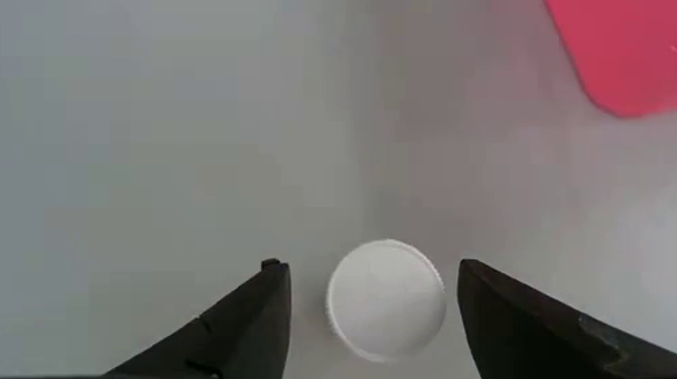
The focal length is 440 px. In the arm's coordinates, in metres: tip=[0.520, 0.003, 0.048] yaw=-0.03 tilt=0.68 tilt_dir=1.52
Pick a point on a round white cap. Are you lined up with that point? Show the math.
Round white cap: at (385, 300)
Spot straight below the gripper: (386, 282)
Offset right in the picture ~ -0.001 m
Offset up in the picture ~ -0.005 m
Picture right, in the arm's axes = (cos(yaw), sin(yaw)) = (cos(-0.03), sin(-0.03)) = (1.000, -0.030)
Picture up, in the arm's axes = (-sin(yaw), cos(yaw)) = (0.030, 1.000)
Move = offset right * picture right + offset up * picture up = -0.001 * (1.000, -0.030) + (-0.005) * (0.030, 1.000) = (-0.001, -0.005) m
Target = tip + move = (0.520, 0.003) + (-0.001, -0.005) = (0.519, -0.002) m
Length of the move = sqrt((-0.001)**2 + (-0.005)**2) = 0.005 m
Lined up (within 0.02 m)? 0.005 < 0.02, so yes
